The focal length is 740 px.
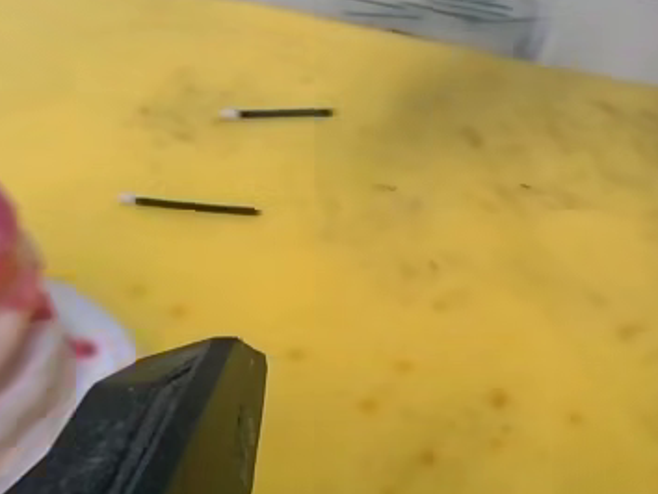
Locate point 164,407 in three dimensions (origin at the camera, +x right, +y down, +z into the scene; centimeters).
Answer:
(-1.6, 1.6, 7.4)

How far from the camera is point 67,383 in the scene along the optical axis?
185 mm

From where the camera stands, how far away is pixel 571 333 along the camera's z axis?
0.239m

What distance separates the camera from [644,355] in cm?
23.0

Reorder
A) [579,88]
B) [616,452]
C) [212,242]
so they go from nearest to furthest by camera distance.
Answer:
[616,452]
[212,242]
[579,88]

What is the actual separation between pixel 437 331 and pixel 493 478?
0.192 feet

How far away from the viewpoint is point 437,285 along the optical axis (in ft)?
0.844

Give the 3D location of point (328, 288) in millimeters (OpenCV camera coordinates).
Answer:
(-1, 15, 255)

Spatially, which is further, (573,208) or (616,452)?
(573,208)

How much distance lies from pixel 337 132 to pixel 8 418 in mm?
214

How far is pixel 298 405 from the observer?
21.3cm

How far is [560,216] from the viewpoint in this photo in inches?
11.60

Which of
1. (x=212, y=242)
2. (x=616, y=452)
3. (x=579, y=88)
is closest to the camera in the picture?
(x=616, y=452)

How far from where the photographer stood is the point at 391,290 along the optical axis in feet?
0.835

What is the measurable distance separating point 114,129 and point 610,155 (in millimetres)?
225

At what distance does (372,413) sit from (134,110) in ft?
0.683

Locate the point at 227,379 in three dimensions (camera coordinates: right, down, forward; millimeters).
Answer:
(-12, 15, 85)

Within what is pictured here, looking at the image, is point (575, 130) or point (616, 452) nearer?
point (616, 452)

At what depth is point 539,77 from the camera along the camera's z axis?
1.308ft

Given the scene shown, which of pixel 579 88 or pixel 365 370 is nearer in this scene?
pixel 365 370

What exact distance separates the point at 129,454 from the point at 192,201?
0.235 m

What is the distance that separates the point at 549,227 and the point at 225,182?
132 millimetres

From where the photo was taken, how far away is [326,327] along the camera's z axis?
0.240 m
